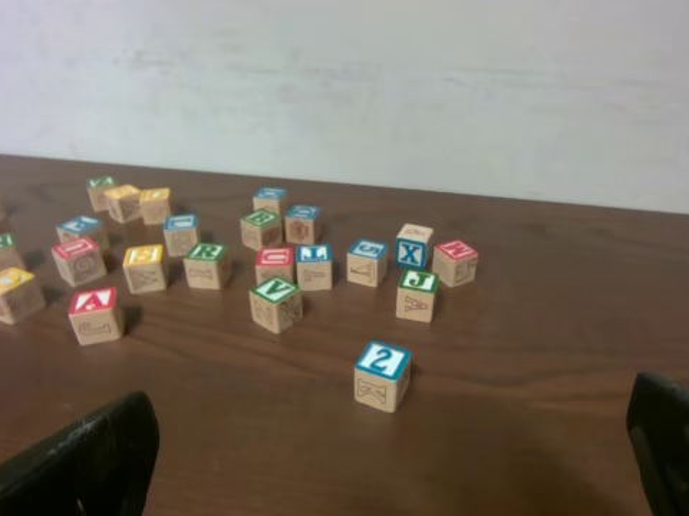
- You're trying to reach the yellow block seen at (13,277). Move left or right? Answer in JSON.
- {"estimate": "left"}
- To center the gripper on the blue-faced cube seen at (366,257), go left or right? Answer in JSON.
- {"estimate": "left"}
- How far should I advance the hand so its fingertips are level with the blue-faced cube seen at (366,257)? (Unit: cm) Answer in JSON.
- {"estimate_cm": 30}
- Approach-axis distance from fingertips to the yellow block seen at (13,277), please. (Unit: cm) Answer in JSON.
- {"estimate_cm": 25}
